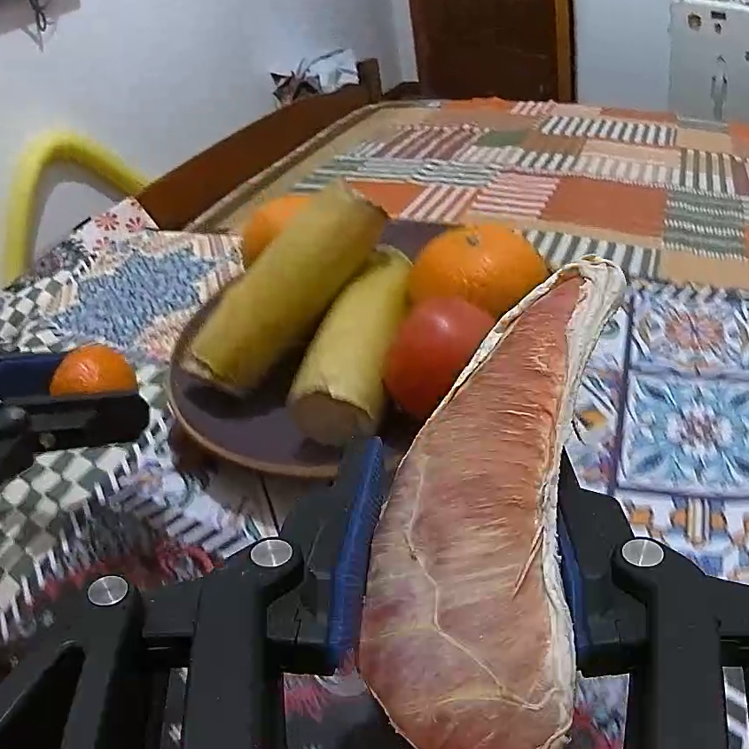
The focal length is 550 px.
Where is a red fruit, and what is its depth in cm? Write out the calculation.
Location: (443, 331)
Edges: (394, 401), (464, 301)
Size in pixels = sqrt((464 - 394)**2 + (401 - 301)**2) = 122 px
Actual size ~ 4.3 cm
Depth = focal length * actual size / size in pixels = 550 * 4.3 / 122 = 19.4 cm
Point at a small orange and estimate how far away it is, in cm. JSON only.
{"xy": [93, 367], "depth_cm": 15.9}
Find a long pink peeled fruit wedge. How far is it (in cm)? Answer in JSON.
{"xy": [467, 631], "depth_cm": 7.1}
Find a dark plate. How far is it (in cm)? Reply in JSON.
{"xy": [251, 432], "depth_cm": 21.5}
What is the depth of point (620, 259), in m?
0.68
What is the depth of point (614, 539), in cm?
8.0
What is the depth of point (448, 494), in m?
0.09
